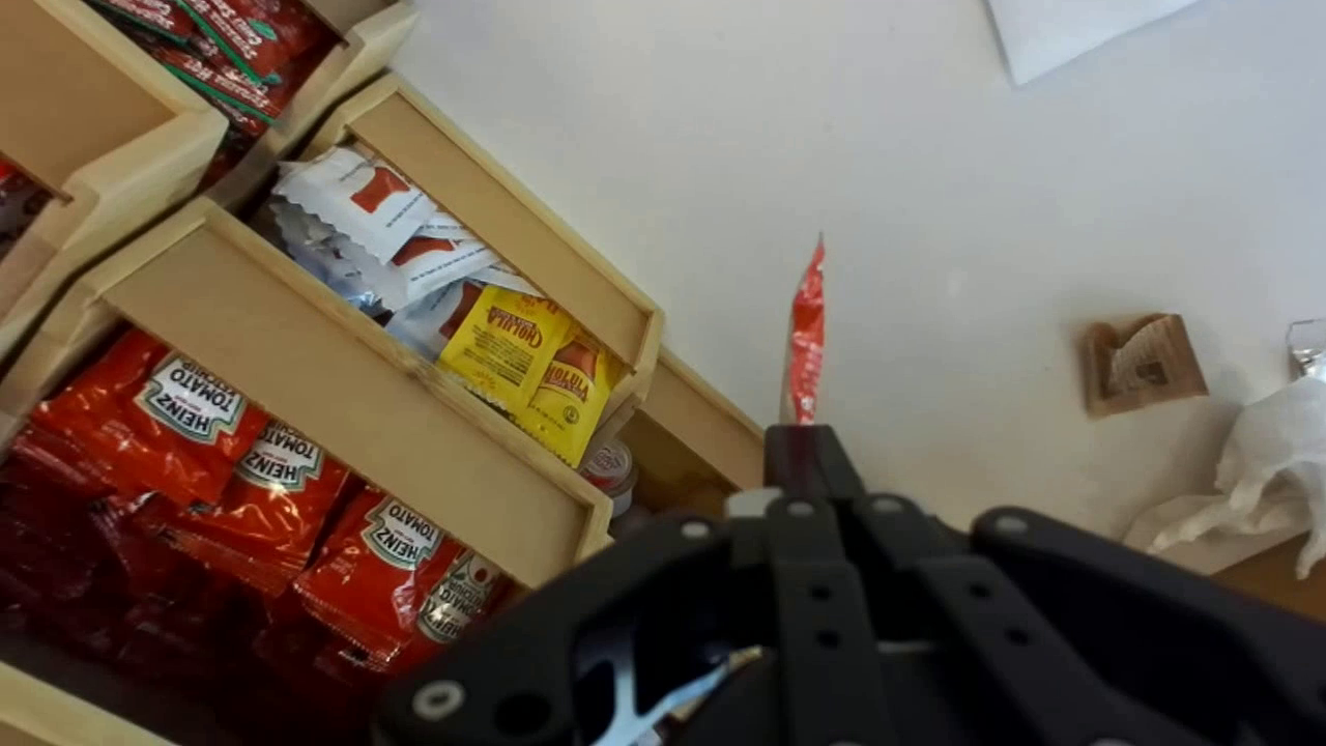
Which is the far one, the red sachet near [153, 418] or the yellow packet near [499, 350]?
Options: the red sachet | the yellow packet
the yellow packet

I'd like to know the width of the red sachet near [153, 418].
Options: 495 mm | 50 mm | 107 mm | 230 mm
50 mm

